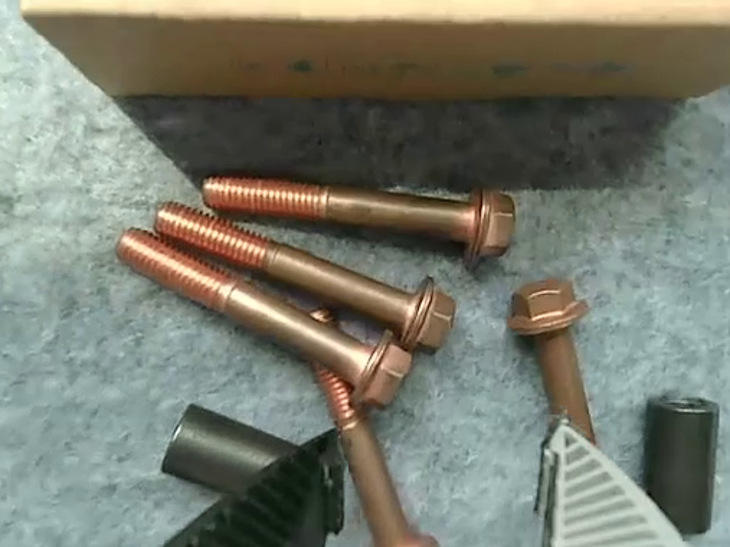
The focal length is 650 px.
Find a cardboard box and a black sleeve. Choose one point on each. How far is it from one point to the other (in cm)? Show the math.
Cardboard box: pixel (426, 43), depth ≈ 12.5 cm
Black sleeve: pixel (218, 448), depth ≈ 15.3 cm
Gap in the image plane ≈ 9.5 cm
Depth gap = 15.3 − 12.5 = 2.8 cm
Distance = √(gap in the image plane² + depth gap²) = √(9.5² + 2.8²) = 9.9 cm
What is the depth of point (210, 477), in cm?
15.4
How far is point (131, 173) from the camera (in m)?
0.159
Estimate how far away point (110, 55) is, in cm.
12.6
